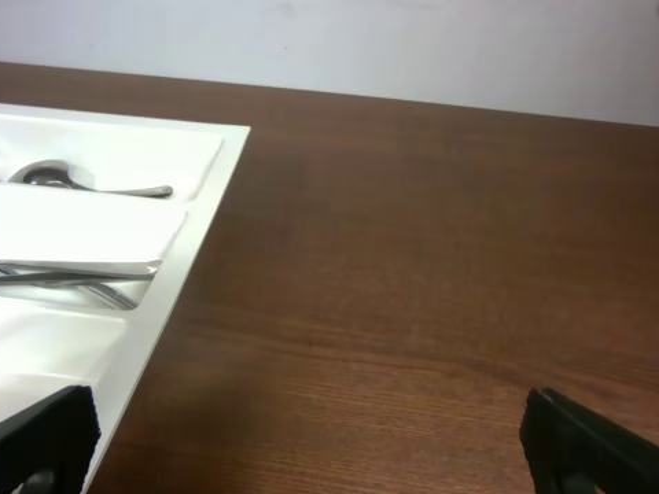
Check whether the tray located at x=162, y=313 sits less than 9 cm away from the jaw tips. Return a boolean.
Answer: false
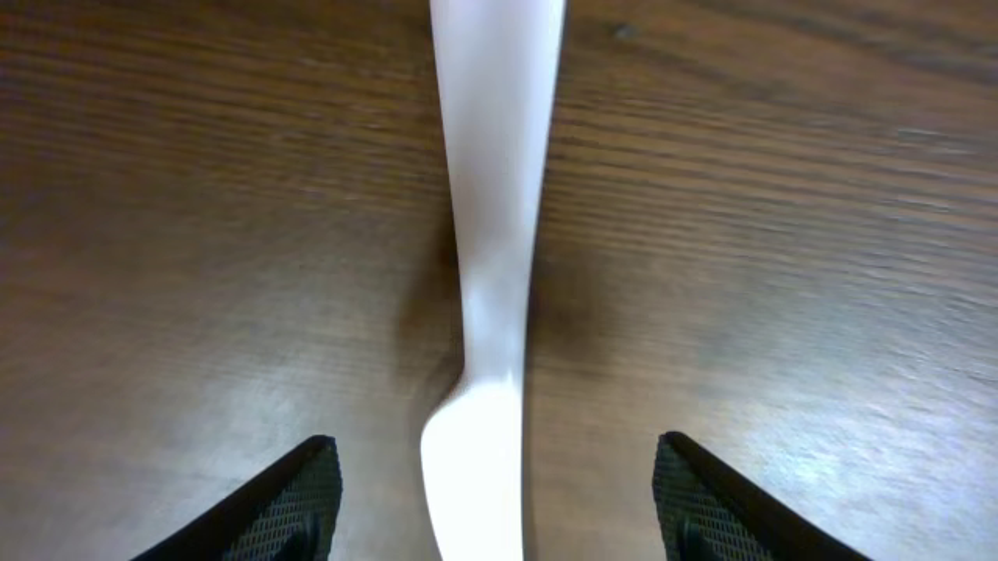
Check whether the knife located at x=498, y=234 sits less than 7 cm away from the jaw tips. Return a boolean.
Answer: true
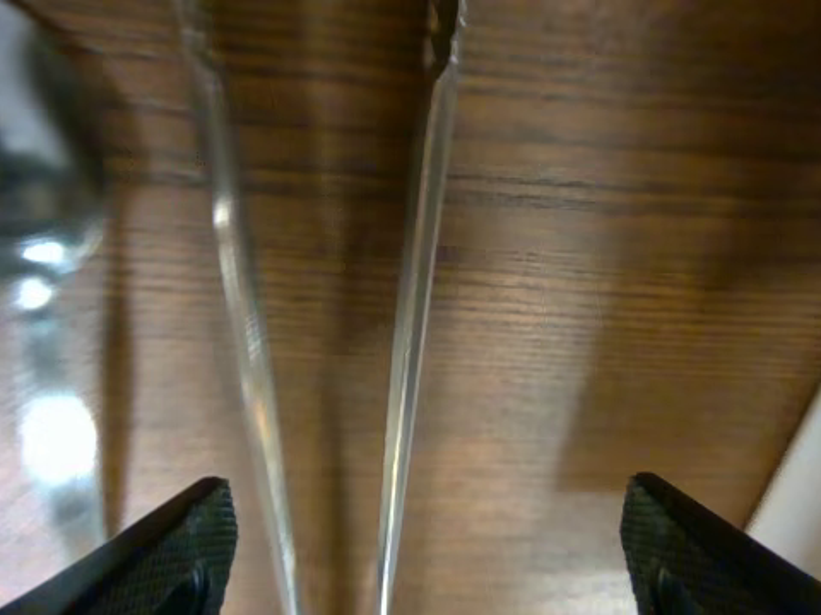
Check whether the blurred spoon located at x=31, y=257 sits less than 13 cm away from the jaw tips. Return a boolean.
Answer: true
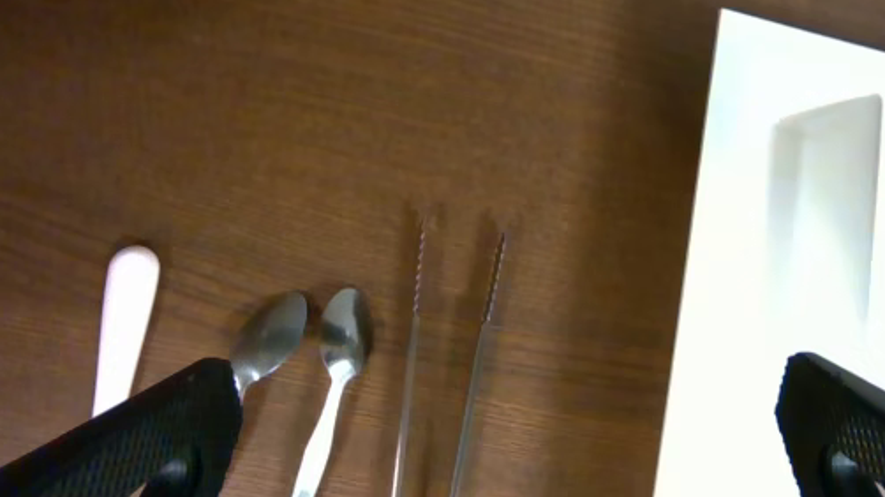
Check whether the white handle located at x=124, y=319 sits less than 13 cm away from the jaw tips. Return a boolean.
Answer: false
